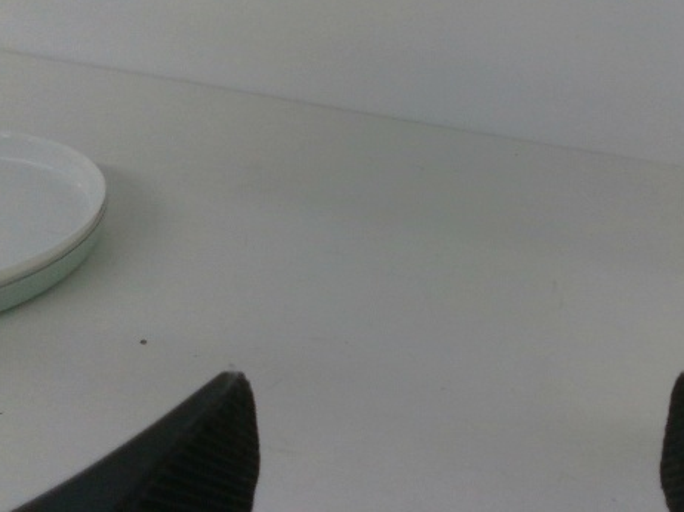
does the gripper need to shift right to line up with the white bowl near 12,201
Nope.
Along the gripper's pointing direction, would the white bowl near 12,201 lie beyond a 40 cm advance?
Nope.
